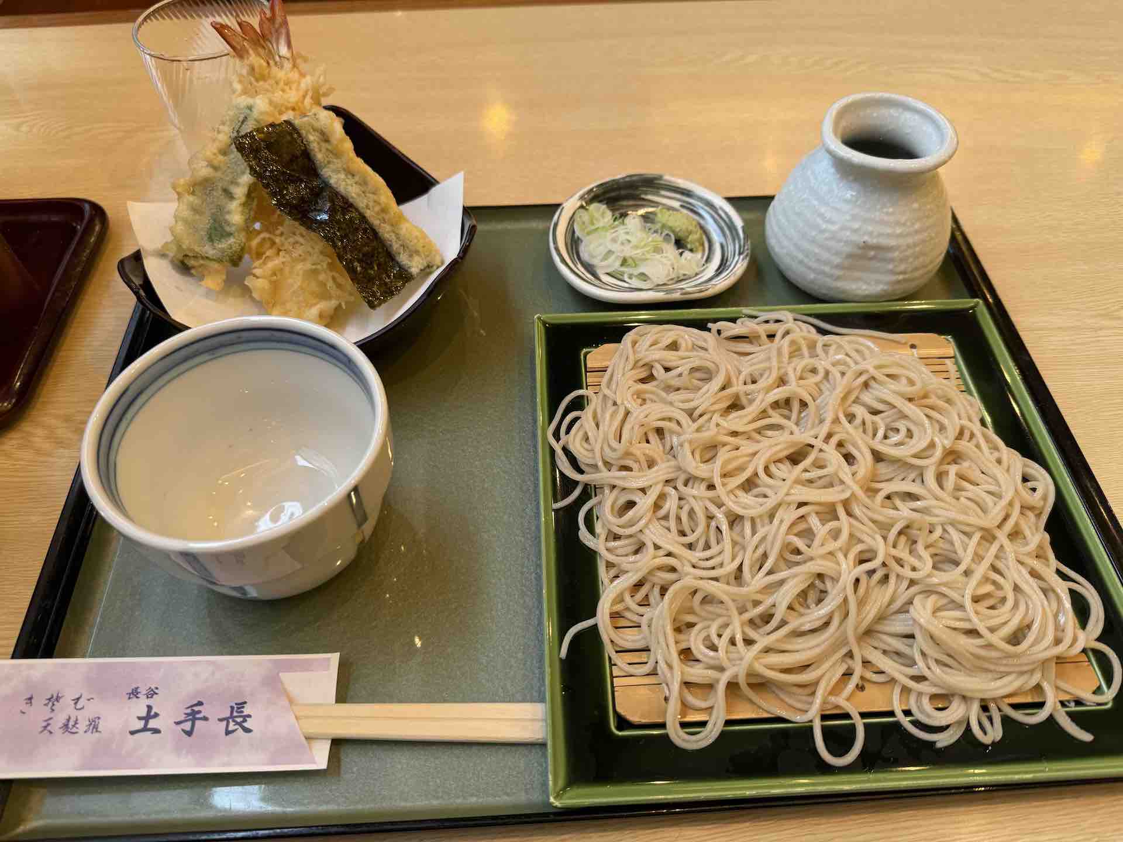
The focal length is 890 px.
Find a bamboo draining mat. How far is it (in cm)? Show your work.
Location: (868, 693)
Endpoints: (617, 711), (963, 387)
Span in pixels = √((963 - 617)² + (711 - 387)²) = 474 px
Physical span ≈ 17.9 cm
Distance from the camera = focal length · physical span / span in pixels = 890 · 17.9 / 474 = 33.6 cm
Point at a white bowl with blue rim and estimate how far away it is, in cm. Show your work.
Location: (243, 455)
Endpoints: (81, 463), (391, 446)
Span in pixels = √((391 - 81)² + (463 - 446)²) = 310 px
Physical span ≈ 12.2 cm
Distance from the camera = focal length · physical span / span in pixels = 890 · 12.2 / 310 = 35.0 cm
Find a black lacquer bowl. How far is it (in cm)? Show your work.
Location: (403, 193)
Endpoints: (134, 294), (467, 210)
Span in pixels = √((467 - 134)² + (294 - 210)²) = 343 px
Physical span ≈ 18.5 cm
Distance from the camera = focal length · physical span / span in pixels = 890 · 18.5 / 343 = 48.0 cm
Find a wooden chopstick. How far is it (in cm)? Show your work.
Location: (424, 722)
Endpoints: (296, 720), (544, 722)
Span in pixels = √((544 - 296)² + (722 - 720)²) = 248 px
Physical span ≈ 9.1 cm
Distance from the camera = focal length · physical span / span in pixels = 890 · 9.1 / 248 = 32.7 cm
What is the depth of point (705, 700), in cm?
33.4
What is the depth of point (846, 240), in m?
0.440
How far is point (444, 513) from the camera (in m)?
0.394
